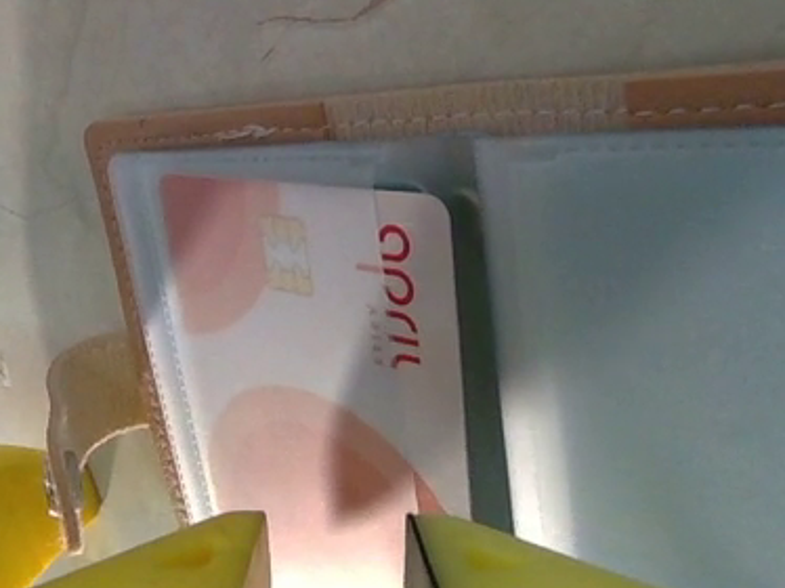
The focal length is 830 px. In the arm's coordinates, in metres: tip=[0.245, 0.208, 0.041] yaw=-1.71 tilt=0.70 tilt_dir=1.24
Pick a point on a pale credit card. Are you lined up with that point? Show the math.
Pale credit card: pixel (305, 324)
Where the gripper would land, going straight down: (439, 472)
Gap right in the picture ≈ -0.022 m
Gap up in the picture ≈ 0.015 m
Picture right, in the arm's axes = (cos(yaw), sin(yaw)) = (cos(-1.71), sin(-1.71)) = (-0.139, -0.990)
Picture up, in the arm's axes = (-sin(yaw), cos(yaw)) = (0.990, -0.139)
Move = gap right × picture right + gap up × picture up = -0.022 × (-0.139, -0.990) + 0.015 × (0.990, -0.139) = (0.018, 0.020) m
New position = tip + move = (0.245, 0.208) + (0.018, 0.020) = (0.263, 0.228) m
Distance to move = √(0.018² + 0.020²) = 0.027 m
Lined up (within 0.02 m)? 0.027 ≥ 0.02, so no
